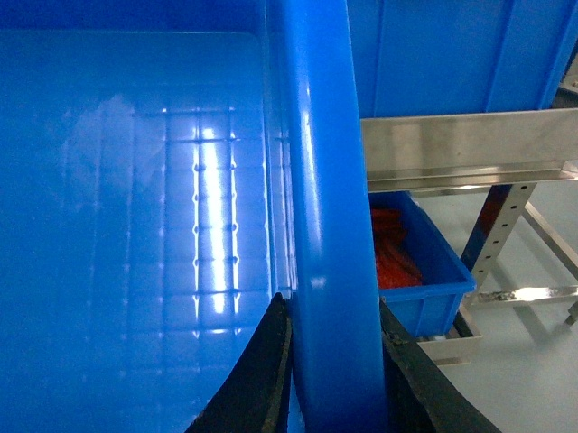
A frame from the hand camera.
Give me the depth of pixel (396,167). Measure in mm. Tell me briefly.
Estimated at 482 millimetres.

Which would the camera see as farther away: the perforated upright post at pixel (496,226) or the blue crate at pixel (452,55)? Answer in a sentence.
The farther one is the perforated upright post.

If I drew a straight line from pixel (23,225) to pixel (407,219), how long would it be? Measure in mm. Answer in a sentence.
It comes to 883 millimetres.

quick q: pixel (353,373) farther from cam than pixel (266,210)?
no

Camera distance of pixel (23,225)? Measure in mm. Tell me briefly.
223 millimetres from the camera.

